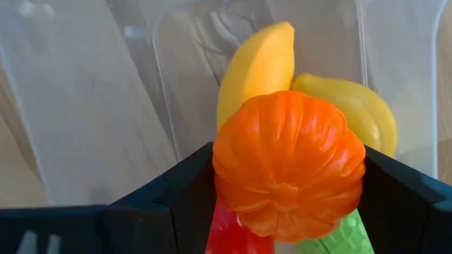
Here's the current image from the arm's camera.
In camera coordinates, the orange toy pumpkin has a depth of eight centimetres.
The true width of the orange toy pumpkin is five centimetres.
